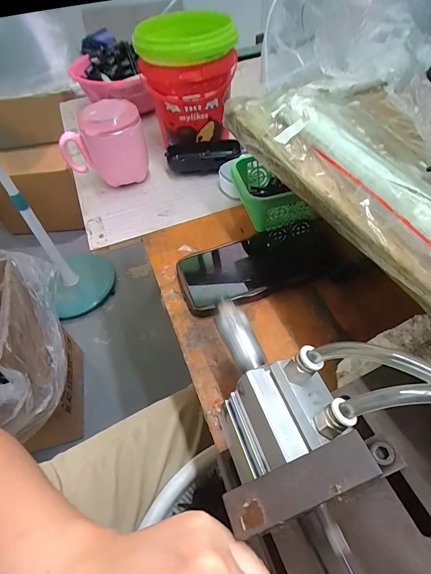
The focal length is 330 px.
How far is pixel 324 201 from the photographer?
22.1 centimetres

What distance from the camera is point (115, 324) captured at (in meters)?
1.210

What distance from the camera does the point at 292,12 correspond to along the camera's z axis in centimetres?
45.9

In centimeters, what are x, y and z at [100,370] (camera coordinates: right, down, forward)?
(-40.9, 30.1, 117.8)

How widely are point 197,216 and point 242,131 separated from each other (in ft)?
0.496

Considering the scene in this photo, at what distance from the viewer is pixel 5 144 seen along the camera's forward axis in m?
1.408

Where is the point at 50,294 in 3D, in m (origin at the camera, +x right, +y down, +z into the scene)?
(-0.418, 0.020, 0.843)

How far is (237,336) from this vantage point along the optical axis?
22.8cm

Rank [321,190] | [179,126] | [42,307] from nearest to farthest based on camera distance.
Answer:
[321,190], [179,126], [42,307]

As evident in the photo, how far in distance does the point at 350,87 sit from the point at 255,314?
21.6cm

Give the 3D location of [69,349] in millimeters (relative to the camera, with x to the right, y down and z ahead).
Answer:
(-452, 194, 1027)

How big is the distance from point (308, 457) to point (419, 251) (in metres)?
0.116

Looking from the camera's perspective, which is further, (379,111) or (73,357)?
(73,357)

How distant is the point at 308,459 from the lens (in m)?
0.150

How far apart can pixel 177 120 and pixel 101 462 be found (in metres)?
0.457

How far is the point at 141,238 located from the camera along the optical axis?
0.420 m

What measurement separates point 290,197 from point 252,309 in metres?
0.128

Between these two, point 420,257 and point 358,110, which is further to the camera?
point 358,110

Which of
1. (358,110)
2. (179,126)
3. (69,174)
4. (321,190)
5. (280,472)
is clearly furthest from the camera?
(69,174)

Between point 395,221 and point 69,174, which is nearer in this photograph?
point 395,221

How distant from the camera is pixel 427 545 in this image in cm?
16.9

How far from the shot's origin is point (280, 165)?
261mm

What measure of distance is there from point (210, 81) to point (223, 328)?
36.4 cm
